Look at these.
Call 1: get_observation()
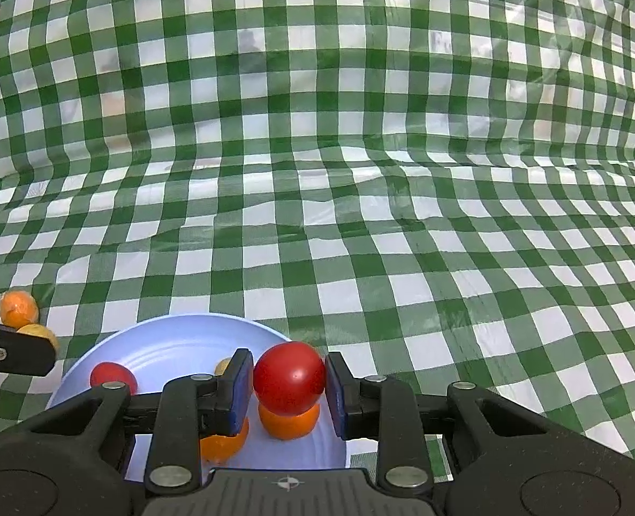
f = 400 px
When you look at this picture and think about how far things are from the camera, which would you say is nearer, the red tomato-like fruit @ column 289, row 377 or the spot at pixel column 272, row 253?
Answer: Going with the red tomato-like fruit @ column 289, row 377.
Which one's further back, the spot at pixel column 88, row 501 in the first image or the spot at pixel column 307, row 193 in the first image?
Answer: The spot at pixel column 307, row 193 in the first image is more distant.
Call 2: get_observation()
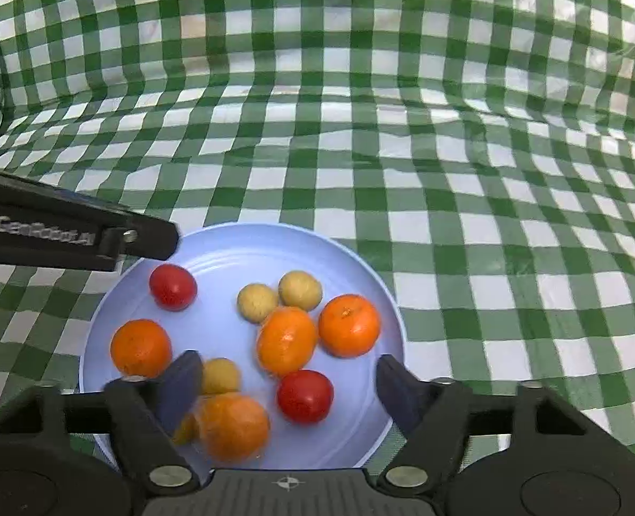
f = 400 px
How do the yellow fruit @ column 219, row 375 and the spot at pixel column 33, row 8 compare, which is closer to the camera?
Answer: The yellow fruit @ column 219, row 375 is the nearer one.
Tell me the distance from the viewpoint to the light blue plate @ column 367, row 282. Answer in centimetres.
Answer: Its depth is about 25.8 centimeters.
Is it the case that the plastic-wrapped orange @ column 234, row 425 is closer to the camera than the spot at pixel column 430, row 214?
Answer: Yep
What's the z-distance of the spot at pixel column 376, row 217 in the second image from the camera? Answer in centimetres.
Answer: 32.4 centimeters, roughly.
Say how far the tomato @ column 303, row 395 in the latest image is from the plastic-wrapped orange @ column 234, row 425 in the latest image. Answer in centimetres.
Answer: Around 4.1 centimeters, point to point.
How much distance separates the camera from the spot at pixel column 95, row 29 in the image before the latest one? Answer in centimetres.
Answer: Depth: 37.3 centimeters.
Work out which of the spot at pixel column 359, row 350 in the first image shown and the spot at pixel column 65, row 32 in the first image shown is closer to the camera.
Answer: The spot at pixel column 359, row 350 in the first image shown is in front.
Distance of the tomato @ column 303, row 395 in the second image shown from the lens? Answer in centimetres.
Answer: Roughly 20.3 centimeters from the viewpoint.
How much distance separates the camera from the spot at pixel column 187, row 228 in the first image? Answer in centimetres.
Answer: Roughly 37.8 centimeters.
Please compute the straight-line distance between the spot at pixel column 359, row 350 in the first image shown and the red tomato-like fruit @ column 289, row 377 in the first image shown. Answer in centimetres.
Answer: The distance is about 17.5 centimeters.
